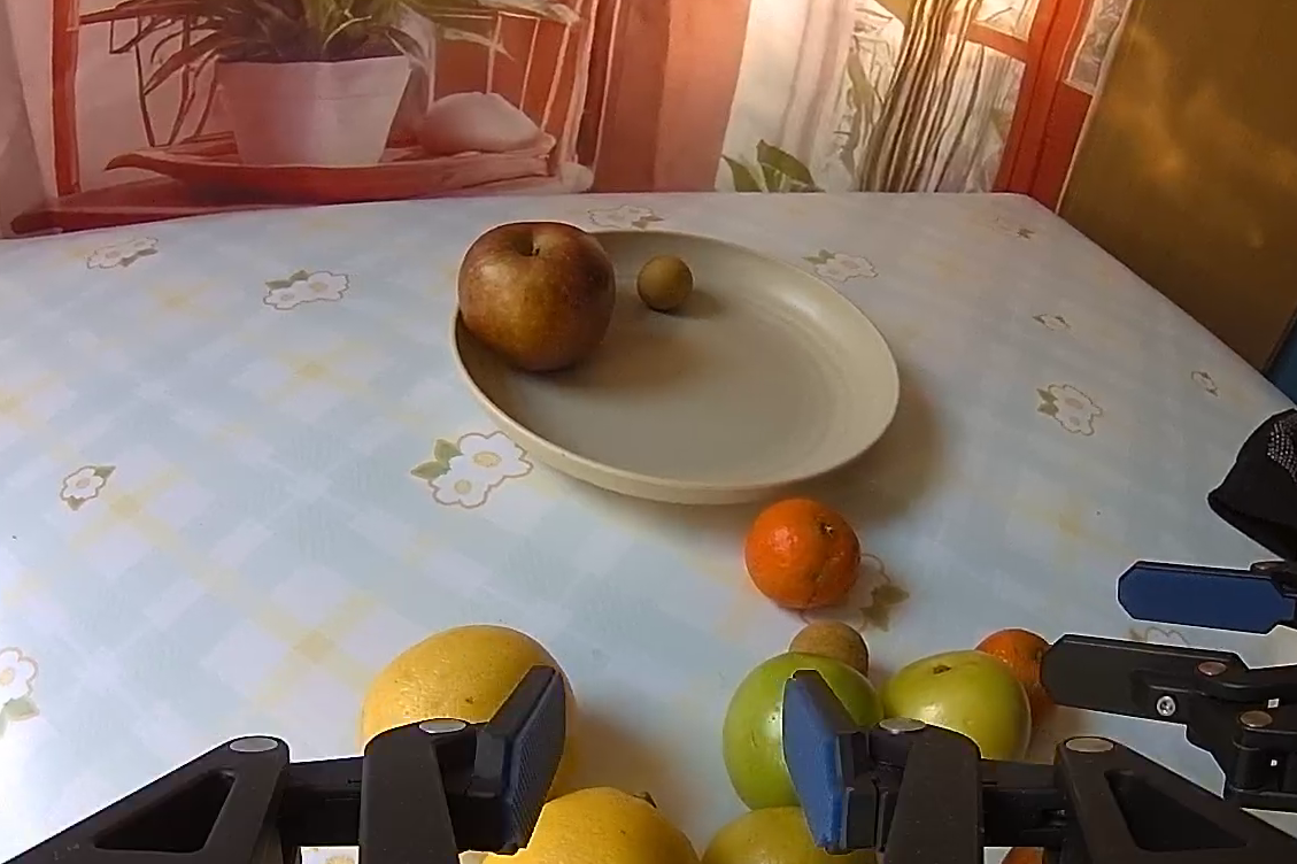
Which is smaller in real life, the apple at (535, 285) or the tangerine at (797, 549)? The tangerine
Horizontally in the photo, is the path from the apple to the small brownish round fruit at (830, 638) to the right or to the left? Right
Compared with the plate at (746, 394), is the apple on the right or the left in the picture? Left
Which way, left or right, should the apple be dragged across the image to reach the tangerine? Right
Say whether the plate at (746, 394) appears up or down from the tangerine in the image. Up
